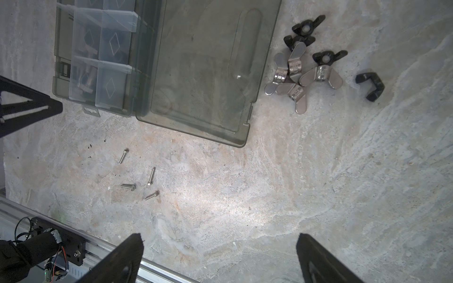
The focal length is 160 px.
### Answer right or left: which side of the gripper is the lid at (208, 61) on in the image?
Left.

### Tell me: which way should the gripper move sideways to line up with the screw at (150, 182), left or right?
Left.

